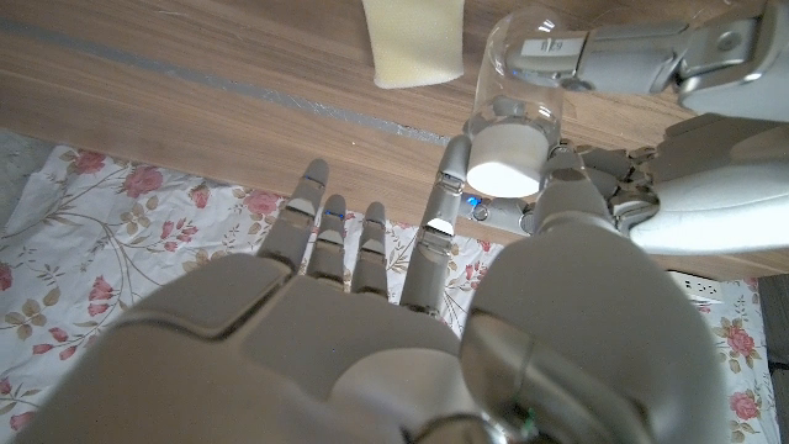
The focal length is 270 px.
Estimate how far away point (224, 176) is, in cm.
50.3
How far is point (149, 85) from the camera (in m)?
0.321
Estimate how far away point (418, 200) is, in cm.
48.5
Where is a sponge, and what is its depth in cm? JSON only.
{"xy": [414, 26], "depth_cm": 20.3}
